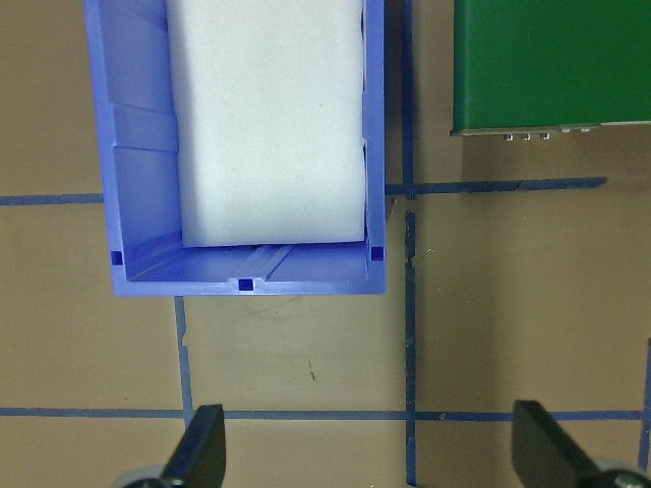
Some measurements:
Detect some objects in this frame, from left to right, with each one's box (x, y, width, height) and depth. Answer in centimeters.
- blue plastic bin: [84, 0, 302, 296]; 36.2 cm
- white foam block: [168, 0, 197, 246]; 41.9 cm
- green box: [452, 0, 199, 135]; 36.5 cm

